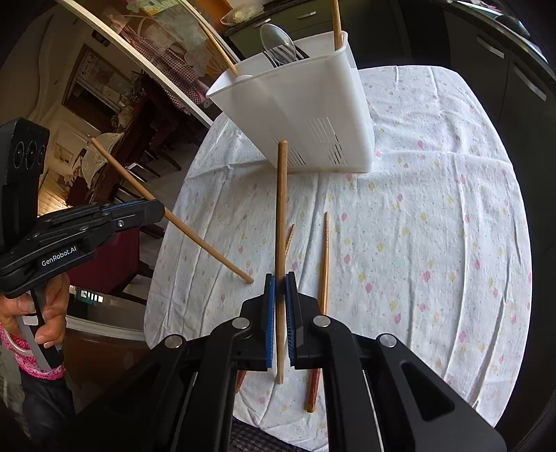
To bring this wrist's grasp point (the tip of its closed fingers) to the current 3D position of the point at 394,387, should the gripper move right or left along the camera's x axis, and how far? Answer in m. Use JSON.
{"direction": "right", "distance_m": 0.035}

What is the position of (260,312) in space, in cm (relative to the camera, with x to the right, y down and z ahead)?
(-0.7, 3.7, 9.0)

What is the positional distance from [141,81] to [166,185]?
1.218 m

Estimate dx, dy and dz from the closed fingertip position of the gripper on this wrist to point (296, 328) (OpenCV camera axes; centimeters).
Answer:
(0.7, 0.2, -5.2)

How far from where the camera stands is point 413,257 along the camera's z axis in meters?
0.178

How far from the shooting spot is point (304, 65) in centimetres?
12.1

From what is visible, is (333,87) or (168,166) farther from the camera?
(168,166)

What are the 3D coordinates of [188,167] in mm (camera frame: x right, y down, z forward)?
(-892, -630, 1986)

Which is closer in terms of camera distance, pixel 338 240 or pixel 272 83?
pixel 272 83

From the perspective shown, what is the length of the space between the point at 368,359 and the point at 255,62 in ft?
0.853

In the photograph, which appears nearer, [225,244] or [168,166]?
[225,244]

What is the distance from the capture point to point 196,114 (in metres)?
1.011

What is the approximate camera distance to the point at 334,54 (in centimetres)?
10.6

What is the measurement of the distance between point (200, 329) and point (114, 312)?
107.69 inches

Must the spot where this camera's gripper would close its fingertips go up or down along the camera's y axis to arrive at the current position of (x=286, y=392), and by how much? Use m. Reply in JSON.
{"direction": "down", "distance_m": 0.140}

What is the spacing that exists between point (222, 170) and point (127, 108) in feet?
7.424

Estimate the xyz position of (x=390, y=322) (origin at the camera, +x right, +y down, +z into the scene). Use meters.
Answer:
(0.107, 0.087, 0.167)

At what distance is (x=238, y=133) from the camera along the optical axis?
40.6cm

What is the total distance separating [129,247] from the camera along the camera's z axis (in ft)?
3.864

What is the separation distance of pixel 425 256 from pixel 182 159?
2444 millimetres

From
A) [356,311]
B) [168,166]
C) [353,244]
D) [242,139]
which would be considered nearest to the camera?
[356,311]

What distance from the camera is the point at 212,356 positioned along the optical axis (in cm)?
6.0

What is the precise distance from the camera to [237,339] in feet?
0.236

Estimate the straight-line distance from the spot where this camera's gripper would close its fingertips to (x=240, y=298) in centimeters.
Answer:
14.6

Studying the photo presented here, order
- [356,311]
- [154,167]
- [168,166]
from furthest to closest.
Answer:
[154,167] → [168,166] → [356,311]

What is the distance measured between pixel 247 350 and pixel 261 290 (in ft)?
0.600

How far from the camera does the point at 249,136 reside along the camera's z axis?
0.232m
